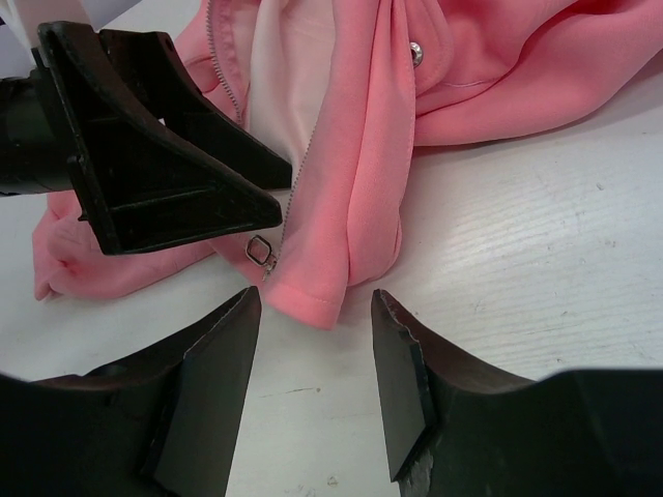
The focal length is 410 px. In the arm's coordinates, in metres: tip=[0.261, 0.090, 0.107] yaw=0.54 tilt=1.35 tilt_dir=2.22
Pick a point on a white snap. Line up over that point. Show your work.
White snap: at (415, 51)
Where the gripper would land: (398, 348)
Gap right in the image ≈ 0.043 m
Gap up in the image ≈ 0.136 m
Image right, in the arm's axes = (cos(yaw), sin(yaw)) = (cos(0.54), sin(0.54)) = (0.858, 0.514)
Image up, in the arm's axes = (-sin(yaw), cos(yaw)) = (-0.514, 0.858)
Move = gap right × image right + gap up × image up = 0.043 × (0.858, 0.514) + 0.136 × (-0.514, 0.858) = (-0.033, 0.139) m
Target = tip + move = (0.261, 0.090) + (-0.033, 0.139) = (0.228, 0.229) m
Distance to move = √((-0.033)² + 0.139²) = 0.143 m
Lined up before moving (within 0.02 m)? 0.143 ≥ 0.02, so no
